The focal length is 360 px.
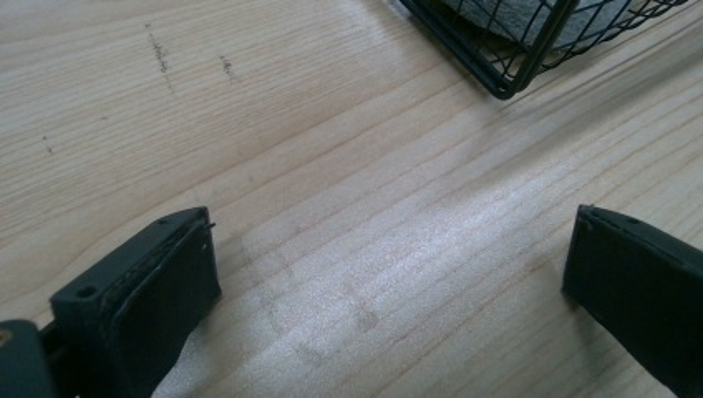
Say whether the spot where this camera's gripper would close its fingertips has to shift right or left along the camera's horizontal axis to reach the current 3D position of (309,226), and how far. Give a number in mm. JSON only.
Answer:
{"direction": "left", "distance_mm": 22}

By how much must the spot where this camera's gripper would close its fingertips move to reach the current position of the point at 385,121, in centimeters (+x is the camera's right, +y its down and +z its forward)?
(0.2, -3.4, 0.9)

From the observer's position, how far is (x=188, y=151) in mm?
117

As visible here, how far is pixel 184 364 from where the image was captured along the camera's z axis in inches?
3.52

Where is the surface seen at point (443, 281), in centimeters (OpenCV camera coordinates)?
(2.5, 2.2, 9.8)

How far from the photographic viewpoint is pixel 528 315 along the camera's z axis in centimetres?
9.4

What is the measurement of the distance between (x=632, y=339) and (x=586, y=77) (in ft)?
0.323

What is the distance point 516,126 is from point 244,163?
9.1cm

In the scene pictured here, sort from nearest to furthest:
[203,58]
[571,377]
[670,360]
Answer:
[670,360] → [571,377] → [203,58]

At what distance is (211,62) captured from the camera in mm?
136

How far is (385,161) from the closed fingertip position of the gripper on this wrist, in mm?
20

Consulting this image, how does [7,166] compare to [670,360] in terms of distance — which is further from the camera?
[7,166]

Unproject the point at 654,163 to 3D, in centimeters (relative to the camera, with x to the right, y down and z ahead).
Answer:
(9.7, -1.2, 11.4)

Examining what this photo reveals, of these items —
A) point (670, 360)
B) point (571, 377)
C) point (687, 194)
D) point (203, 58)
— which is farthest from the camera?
point (203, 58)

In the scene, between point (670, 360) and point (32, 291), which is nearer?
point (670, 360)

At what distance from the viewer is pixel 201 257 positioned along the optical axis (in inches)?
3.09

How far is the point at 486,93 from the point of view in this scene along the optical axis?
128 mm

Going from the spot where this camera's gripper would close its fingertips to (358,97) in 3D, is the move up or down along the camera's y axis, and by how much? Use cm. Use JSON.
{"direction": "up", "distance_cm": 4.4}

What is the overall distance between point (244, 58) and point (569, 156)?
0.120 m

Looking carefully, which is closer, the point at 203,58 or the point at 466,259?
the point at 466,259

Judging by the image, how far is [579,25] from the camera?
11.8 centimetres

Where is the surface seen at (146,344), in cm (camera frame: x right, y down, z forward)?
(-3.6, 2.5, 6.2)

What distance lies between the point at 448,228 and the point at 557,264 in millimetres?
31

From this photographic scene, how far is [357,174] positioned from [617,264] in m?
0.070

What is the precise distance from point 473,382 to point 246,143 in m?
0.096

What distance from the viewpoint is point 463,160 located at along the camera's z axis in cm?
11.6

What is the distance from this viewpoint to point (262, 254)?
10.2cm
